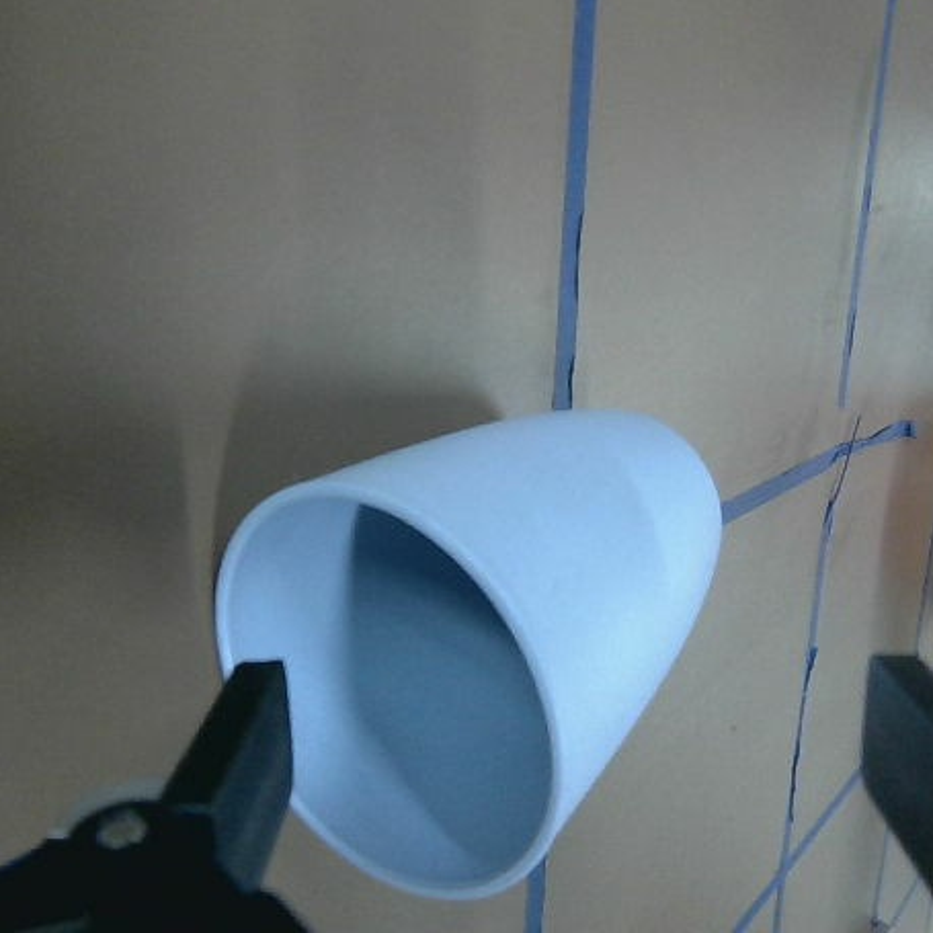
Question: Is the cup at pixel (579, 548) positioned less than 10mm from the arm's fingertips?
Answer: no

